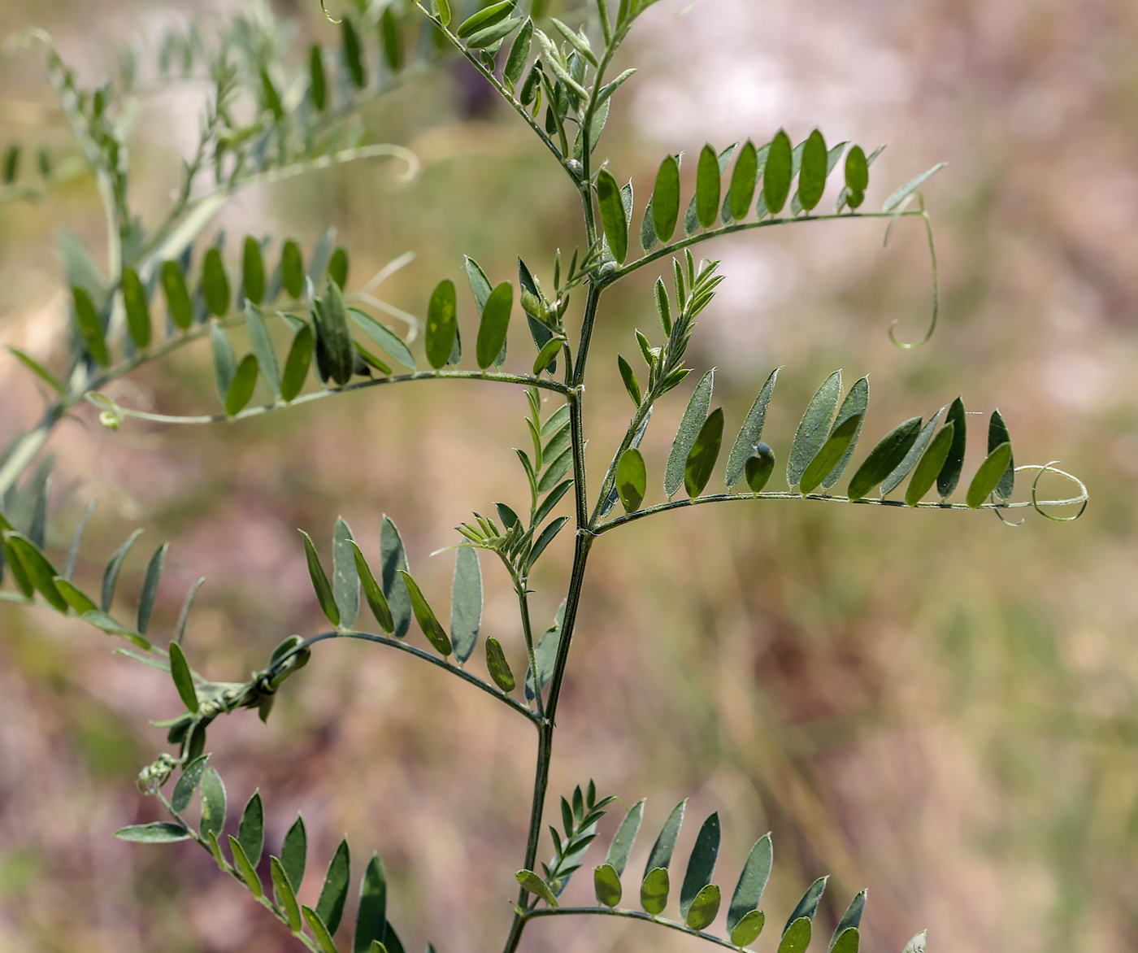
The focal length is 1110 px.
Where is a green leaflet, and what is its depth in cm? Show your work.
Pixel: (688, 432)
Endpoints: (667, 494), (713, 367)
Size in the image = √((713 - 667)² + (494 - 367)²) = 135 px
Physical size ≈ 1.8 cm
Depth = focal length · physical size / size in the image = 1110 · 1.8 / 135 = 14.8 cm
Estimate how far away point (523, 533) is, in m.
0.150
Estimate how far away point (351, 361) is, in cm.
15.0
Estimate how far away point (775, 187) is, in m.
0.158
